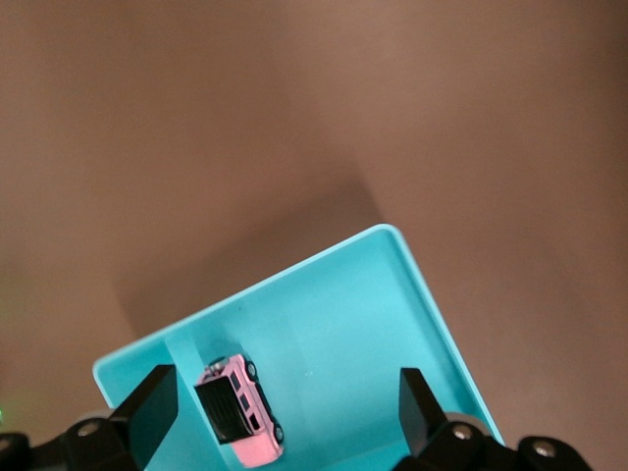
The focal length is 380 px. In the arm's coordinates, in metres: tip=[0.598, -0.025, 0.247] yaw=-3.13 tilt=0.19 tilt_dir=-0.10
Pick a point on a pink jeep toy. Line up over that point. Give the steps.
Pink jeep toy: pixel (230, 392)
Spot straight below the gripper: (347, 271)
Offset right in the image ≈ -0.115 m
Offset up in the image ≈ -0.118 m
Image right, in the arm's axes = (cos(yaw), sin(yaw)) = (cos(-3.13), sin(-3.13)) = (-1.000, -0.012)
Image up, in the arm's axes = (-sin(yaw), cos(yaw)) = (0.012, -1.000)
Move = offset right × image right + offset up × image up = -0.115 × (-1.000, -0.012) + (-0.118) × (0.012, -1.000) = (0.114, 0.119) m
Goal = tip + move = (0.598, -0.025) + (0.114, 0.119) = (0.712, 0.094) m
Length of the move = √(0.114² + 0.119²) = 0.165 m
Lined up before the move (within 0.02 m)? 0.165 ≥ 0.02, so no
